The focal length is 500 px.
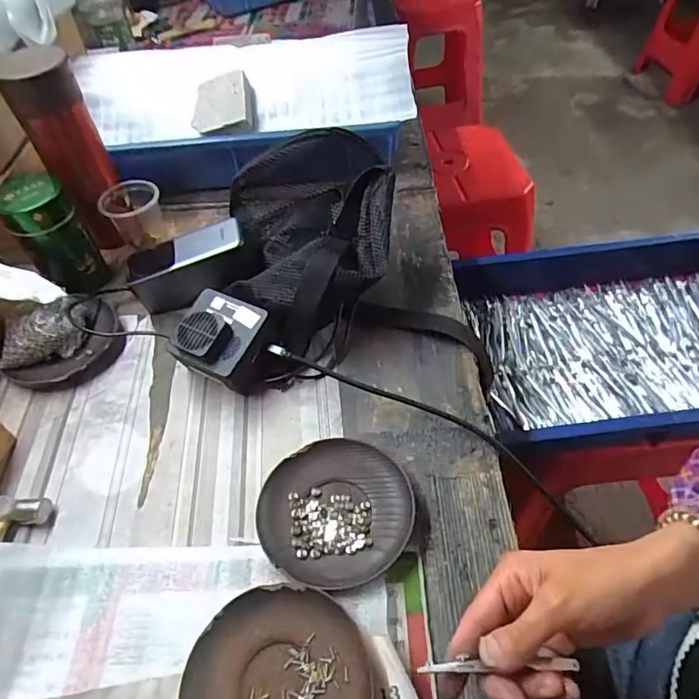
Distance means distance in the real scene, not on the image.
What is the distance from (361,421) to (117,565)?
0.727 ft

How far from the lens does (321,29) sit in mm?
1008

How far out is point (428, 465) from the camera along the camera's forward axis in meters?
0.41

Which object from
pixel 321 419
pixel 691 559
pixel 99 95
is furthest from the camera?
pixel 99 95

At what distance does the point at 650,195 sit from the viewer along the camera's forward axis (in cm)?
172.9

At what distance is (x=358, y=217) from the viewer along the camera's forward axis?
52.2 cm

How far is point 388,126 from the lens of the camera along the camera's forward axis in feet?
1.99

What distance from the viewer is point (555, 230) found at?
159.1cm

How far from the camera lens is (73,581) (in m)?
0.37

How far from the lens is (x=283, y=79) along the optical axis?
632mm

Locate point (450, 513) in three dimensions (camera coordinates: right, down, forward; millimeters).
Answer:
(79, 128, 389)

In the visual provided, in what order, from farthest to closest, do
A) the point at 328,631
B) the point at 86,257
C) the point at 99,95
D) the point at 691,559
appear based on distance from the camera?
the point at 99,95 → the point at 86,257 → the point at 328,631 → the point at 691,559

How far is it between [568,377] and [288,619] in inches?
17.07

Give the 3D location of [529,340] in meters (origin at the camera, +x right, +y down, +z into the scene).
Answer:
(0.241, -0.012, 0.666)

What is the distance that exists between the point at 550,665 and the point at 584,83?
2.44 m

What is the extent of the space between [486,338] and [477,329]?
23mm

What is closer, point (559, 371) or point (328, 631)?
point (328, 631)

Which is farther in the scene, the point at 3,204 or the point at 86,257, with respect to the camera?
the point at 86,257

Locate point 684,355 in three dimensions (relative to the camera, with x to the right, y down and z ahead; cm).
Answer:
(41.3, 0.7, 61.3)

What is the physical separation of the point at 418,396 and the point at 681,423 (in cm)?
29.3

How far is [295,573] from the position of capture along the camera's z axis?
1.165ft

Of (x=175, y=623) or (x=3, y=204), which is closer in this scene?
(x=175, y=623)

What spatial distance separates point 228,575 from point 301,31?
101.2 centimetres
